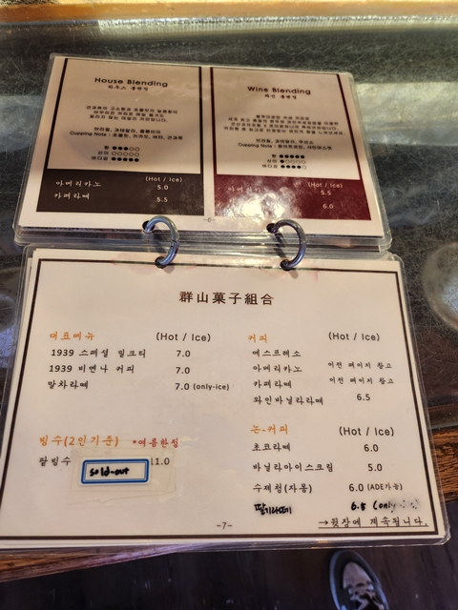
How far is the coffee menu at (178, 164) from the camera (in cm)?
27.5
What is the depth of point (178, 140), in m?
0.270
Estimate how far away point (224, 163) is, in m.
0.270
